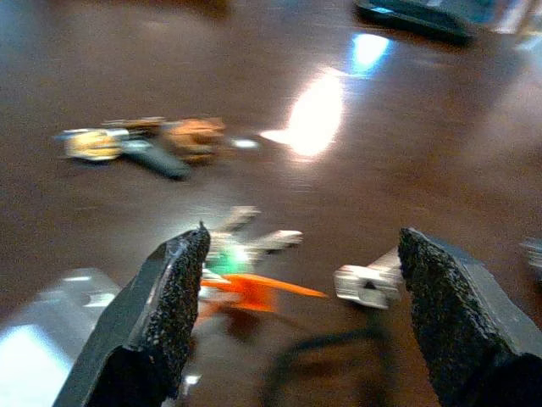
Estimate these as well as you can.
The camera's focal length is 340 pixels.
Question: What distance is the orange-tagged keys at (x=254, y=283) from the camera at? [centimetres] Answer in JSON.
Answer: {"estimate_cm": 16.3}

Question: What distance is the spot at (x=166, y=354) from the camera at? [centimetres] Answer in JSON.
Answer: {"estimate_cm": 7.4}

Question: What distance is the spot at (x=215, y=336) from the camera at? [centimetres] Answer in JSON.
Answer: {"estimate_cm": 14.2}

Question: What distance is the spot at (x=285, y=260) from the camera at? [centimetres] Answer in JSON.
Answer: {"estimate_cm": 18.3}

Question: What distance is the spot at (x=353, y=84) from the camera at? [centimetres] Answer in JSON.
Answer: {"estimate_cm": 40.2}

